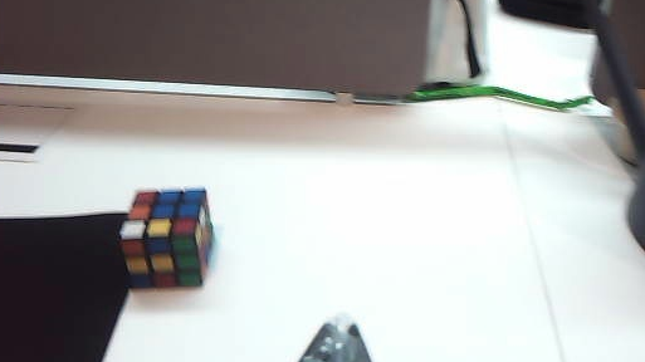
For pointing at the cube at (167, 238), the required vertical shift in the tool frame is down.
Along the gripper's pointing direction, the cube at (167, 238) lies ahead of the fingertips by 10.1 inches.
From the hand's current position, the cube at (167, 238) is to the left.
